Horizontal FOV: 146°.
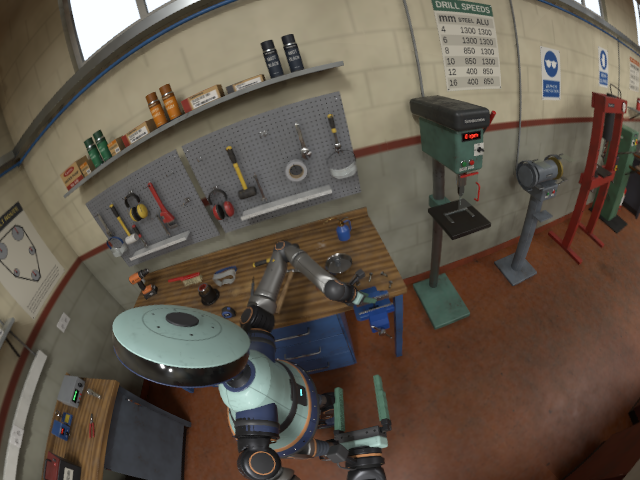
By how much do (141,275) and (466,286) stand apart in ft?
8.763

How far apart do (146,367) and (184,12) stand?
4.957ft

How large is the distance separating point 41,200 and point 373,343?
3.085 meters

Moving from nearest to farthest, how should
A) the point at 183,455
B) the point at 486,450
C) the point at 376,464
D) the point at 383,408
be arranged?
1. the point at 376,464
2. the point at 383,408
3. the point at 486,450
4. the point at 183,455

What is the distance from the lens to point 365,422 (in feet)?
4.513

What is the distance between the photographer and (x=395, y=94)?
4.055 ft

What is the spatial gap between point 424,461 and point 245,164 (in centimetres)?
211.3

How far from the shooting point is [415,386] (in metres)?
1.481

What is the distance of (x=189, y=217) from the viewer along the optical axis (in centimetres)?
143.9

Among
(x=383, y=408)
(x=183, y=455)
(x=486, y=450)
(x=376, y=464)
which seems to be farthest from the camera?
(x=183, y=455)

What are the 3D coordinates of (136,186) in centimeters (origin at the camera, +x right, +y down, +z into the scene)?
(-113.9, -33.2, 124.7)

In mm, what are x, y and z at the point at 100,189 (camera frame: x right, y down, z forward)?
(-1542, -355, 1266)

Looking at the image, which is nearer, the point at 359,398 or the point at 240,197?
the point at 240,197

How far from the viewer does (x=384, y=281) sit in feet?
3.977

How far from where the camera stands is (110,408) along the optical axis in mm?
877

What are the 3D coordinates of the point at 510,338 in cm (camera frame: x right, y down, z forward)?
(149.9, 77.5, 147.3)

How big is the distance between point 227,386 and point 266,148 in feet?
3.725

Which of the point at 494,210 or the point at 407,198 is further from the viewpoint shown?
the point at 494,210

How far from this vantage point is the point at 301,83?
1154 millimetres

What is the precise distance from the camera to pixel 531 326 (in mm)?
1459

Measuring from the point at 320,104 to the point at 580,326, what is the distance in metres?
2.648

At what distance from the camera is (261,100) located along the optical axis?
46.45 inches

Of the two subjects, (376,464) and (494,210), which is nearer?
(376,464)
